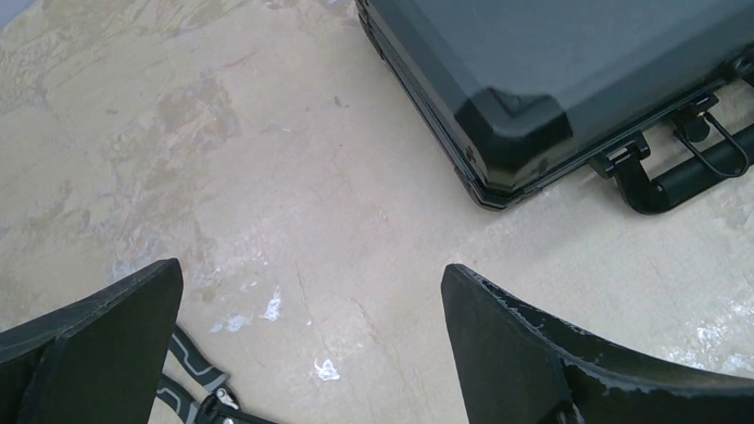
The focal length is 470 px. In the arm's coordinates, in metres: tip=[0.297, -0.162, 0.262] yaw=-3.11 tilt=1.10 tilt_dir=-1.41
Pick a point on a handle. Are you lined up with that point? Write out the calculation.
Handle: at (204, 373)
Spot straight below the gripper: (395, 295)
Offset right in the image: about -0.163 m
Offset up in the image: about -0.066 m
Image right, in the arm's axes = (cos(yaw), sin(yaw)) = (cos(-3.11), sin(-3.11)) = (-1.000, -0.032)
Image up, in the arm's axes = (-sin(yaw), cos(yaw)) = (0.032, -1.000)
Move = offset right * image right + offset up * image up = -0.163 * (-1.000, -0.032) + (-0.066) * (0.032, -1.000) = (0.161, 0.071) m
New position = tip + move = (0.297, -0.162) + (0.161, 0.071) = (0.458, -0.091) m
Length of the move = sqrt(0.161^2 + 0.071^2) = 0.176 m
Lined up (within 0.02 m)? 0.176 >= 0.02, so no
